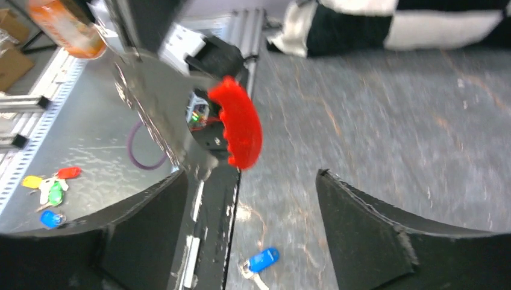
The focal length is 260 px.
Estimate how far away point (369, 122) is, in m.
0.456
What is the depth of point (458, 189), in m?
0.378
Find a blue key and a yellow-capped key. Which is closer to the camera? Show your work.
Blue key: pixel (265, 259), depth ≈ 37.1 cm
Yellow-capped key: pixel (31, 182), depth ≈ 51.7 cm
Comparison: 37.1 < 51.7
Closer: blue key
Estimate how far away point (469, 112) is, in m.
0.432
